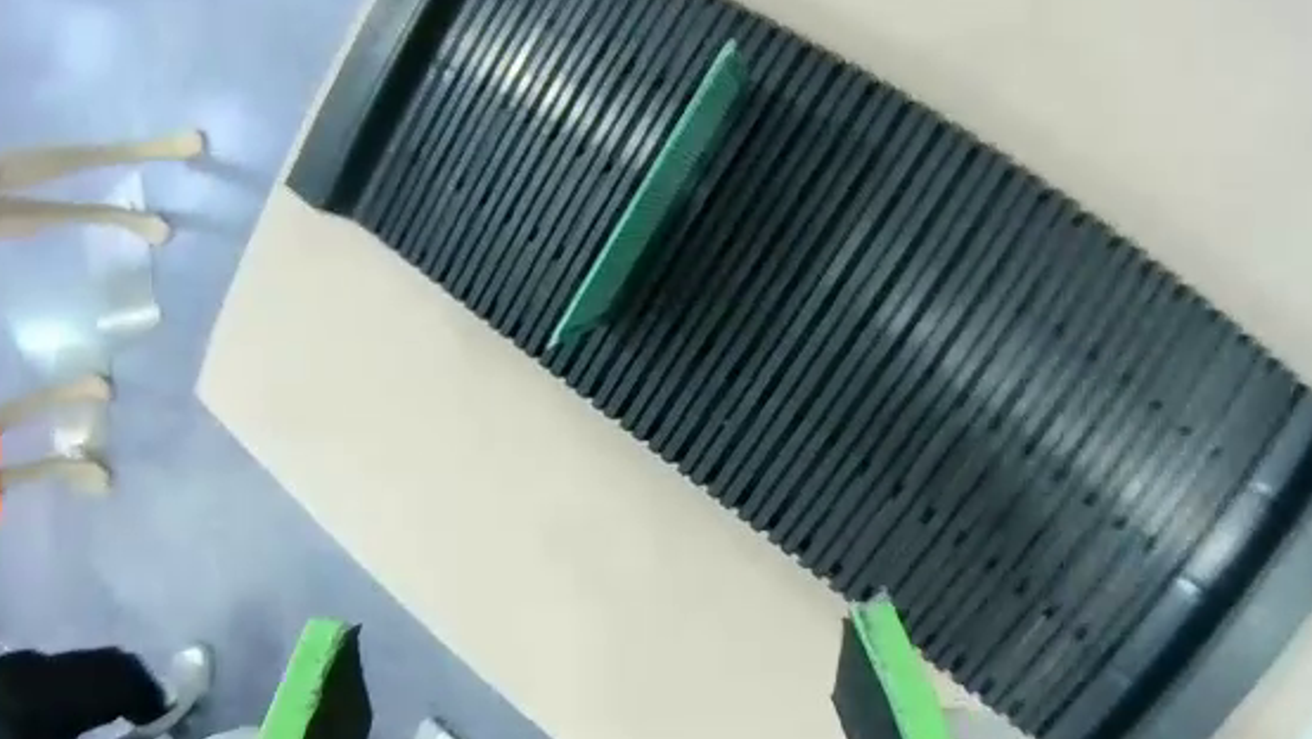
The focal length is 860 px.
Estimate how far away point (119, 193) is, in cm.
190.9
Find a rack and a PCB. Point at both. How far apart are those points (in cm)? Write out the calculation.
Rack: at (917, 425), depth ≈ 31.5 cm
PCB: at (652, 195), depth ≈ 31.5 cm
Gap across the image ≈ 13.4 cm
Depth gap = 31.5 - 31.5 = 0.0 cm
Straight-line distance = √(gap across the image² + depth gap²) = √(13.4² + 0.0²) = 13.4 cm
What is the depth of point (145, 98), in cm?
188.4
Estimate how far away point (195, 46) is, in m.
1.794
